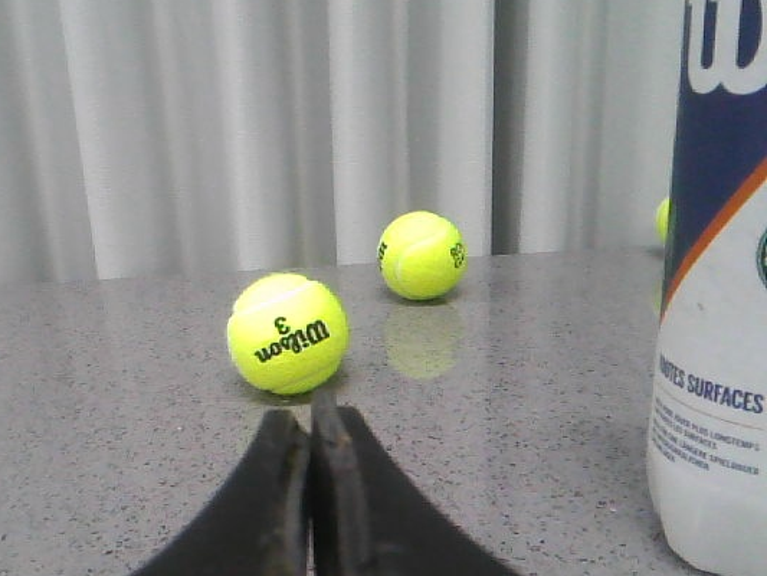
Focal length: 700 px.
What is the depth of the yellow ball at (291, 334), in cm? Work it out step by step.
Physical size ≈ 6.7 cm
Edges: (228, 334), (348, 334)
Size in pixels = 348 - 228 = 120 px
Distance from the camera = focal length * physical size / size in pixels = 700 * 6.7 / 120 = 39.1 cm
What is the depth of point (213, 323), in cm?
53.6
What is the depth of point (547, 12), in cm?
61.5
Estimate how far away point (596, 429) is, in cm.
34.5
